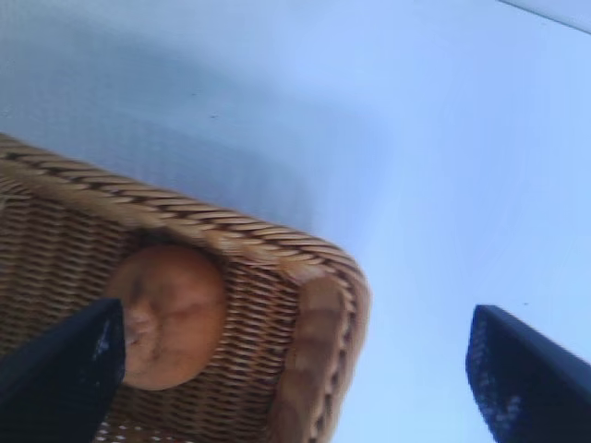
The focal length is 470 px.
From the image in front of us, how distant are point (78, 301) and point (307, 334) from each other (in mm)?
158

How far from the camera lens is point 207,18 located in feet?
1.090

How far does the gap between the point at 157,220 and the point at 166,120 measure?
0.096 metres

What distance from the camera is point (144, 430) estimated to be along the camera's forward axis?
1.059 feet

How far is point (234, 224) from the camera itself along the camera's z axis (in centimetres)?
24.9

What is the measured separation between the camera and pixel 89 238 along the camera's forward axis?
32.5 centimetres

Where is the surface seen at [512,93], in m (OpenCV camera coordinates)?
(0.152, -0.084, 0.340)

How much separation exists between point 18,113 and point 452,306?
329mm

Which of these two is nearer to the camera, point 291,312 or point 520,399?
point 520,399

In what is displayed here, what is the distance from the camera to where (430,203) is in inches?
13.21

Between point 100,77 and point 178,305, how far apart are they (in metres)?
0.172

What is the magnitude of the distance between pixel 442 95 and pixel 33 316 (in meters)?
0.321

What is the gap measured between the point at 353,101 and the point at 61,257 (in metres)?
0.228

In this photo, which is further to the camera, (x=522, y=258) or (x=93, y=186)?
(x=522, y=258)

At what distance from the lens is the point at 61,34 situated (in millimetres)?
329

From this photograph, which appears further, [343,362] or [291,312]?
[291,312]

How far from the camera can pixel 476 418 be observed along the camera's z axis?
0.333 m

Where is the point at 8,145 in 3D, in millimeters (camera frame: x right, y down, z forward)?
(-151, -34, 249)

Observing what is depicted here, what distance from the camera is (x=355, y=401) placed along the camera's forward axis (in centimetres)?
33.1

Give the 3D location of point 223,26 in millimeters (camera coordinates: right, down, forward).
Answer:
(-53, -129, 333)

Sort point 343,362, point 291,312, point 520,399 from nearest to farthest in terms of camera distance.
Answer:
point 520,399 < point 343,362 < point 291,312

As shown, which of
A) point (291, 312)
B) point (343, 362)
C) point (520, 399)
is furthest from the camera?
point (291, 312)

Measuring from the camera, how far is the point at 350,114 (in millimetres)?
335
